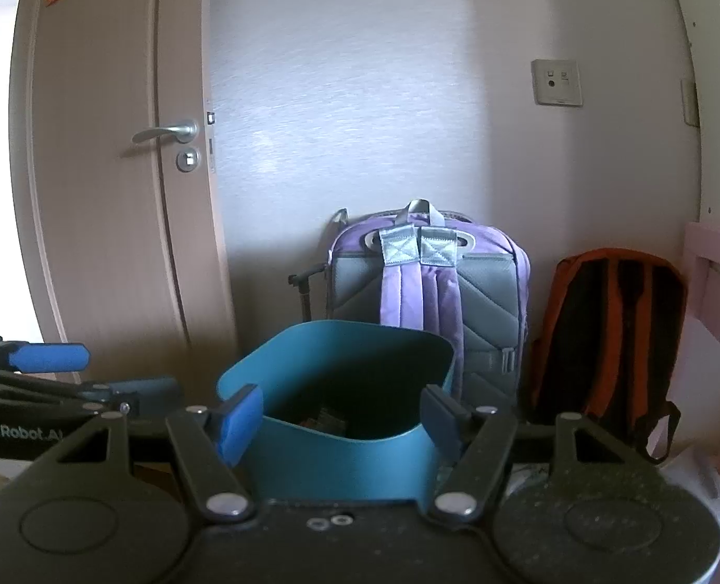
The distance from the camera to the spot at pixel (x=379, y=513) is 55 millimeters.
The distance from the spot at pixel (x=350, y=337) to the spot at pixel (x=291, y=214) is 396 millimeters.
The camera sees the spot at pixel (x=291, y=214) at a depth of 810 millimeters.
